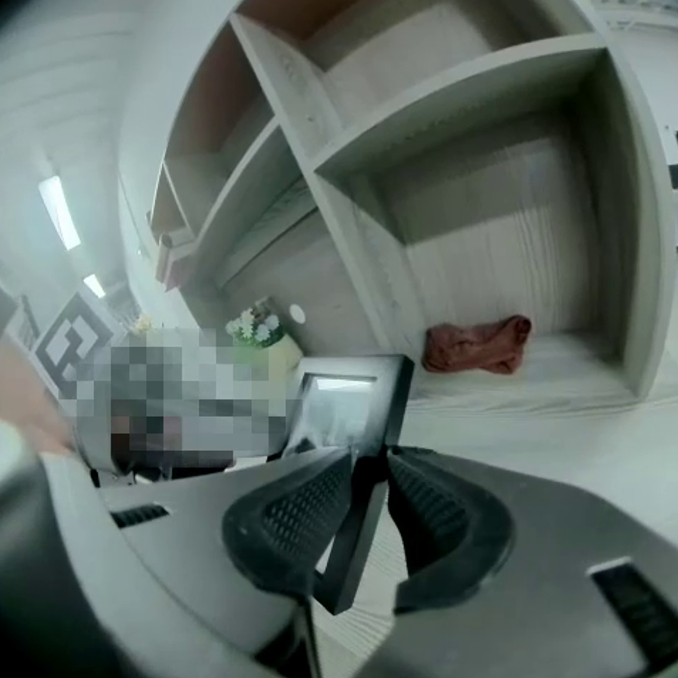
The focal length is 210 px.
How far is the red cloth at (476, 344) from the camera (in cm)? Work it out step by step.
Real span ≈ 13.0 cm
Edges: (425, 344), (525, 344)
Apparent span = 525 - 425 = 100 px
Depth = focal length × real span / apparent span = 210 × 13.0 / 100 = 27.3 cm
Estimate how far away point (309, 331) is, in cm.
51.4
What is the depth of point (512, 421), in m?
0.173
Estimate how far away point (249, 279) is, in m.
0.524
